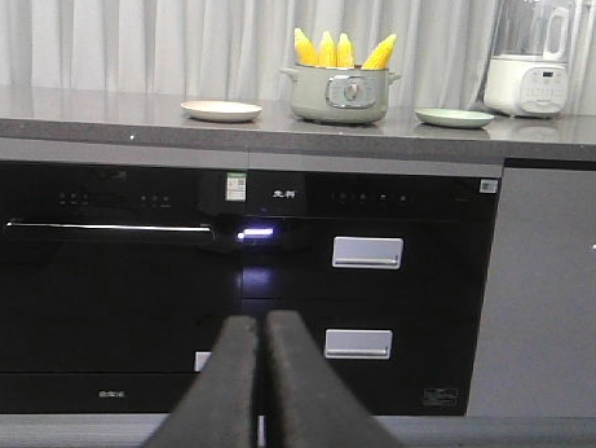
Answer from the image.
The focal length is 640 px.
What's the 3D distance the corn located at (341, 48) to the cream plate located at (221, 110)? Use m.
0.366

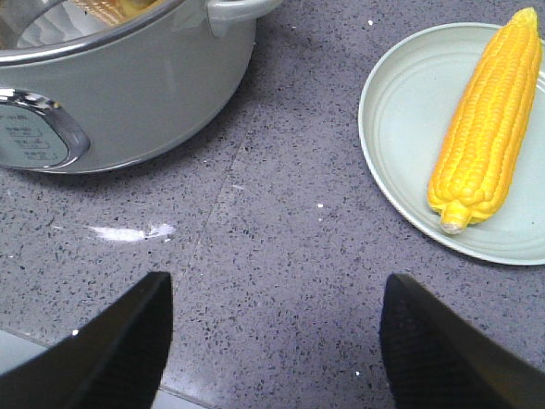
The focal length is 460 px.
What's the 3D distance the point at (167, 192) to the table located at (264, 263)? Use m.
0.088

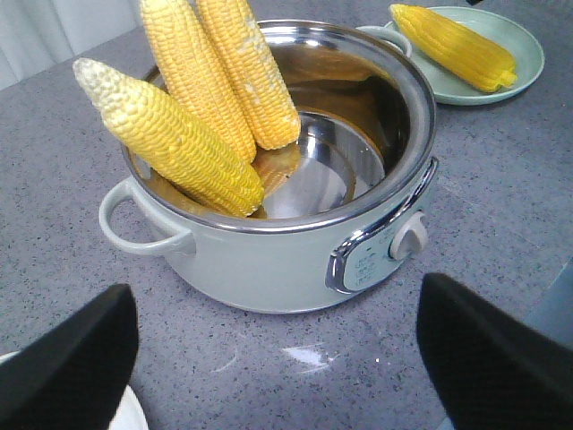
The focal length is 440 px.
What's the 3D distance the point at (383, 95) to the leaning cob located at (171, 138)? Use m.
0.193

